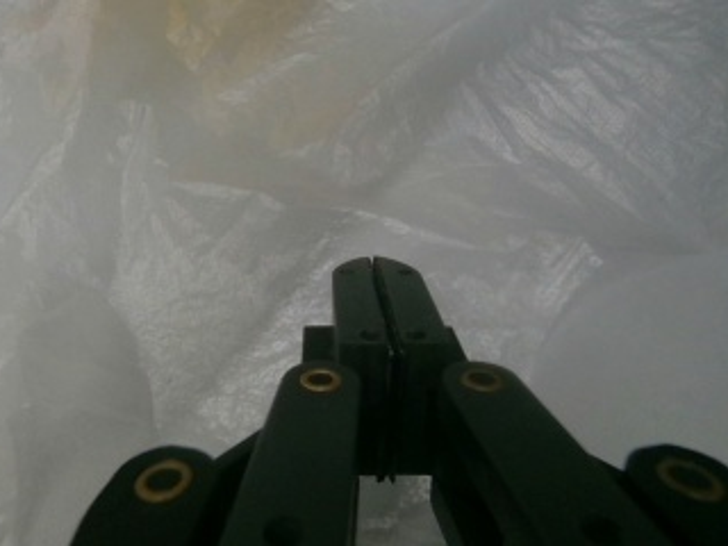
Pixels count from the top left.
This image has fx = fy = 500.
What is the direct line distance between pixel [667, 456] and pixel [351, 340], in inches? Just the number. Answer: 1.8
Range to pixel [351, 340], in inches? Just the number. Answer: 3.2
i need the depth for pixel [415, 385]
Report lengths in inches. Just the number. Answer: 3.1
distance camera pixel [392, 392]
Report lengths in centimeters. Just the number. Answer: 8.1
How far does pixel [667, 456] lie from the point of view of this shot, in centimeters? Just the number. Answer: 6.3
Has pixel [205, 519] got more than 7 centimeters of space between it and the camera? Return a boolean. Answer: False
